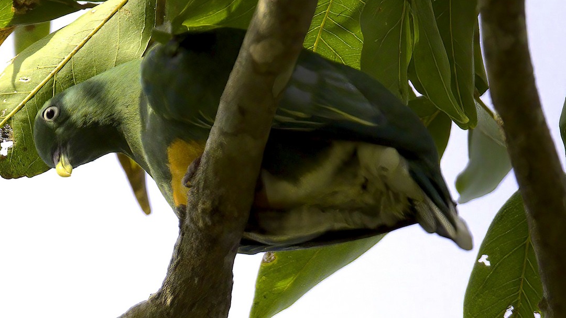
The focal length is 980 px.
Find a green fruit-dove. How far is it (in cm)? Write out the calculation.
Position in the image: (305, 148)
Endpoints: (53, 98), (446, 189)
Span in the image = sqrt((446 - 53)^2 + (189 - 98)^2) = 403 px
Real span: about 17.8 cm
Distance from the camera = focal length * real span / span in the image = 980 * 17.8 / 403 = 43.3 cm
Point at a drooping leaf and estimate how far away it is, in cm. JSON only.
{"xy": [433, 55], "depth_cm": 44.3}
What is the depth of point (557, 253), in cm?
37.9
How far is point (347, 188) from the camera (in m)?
0.425
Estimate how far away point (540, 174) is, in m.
0.360
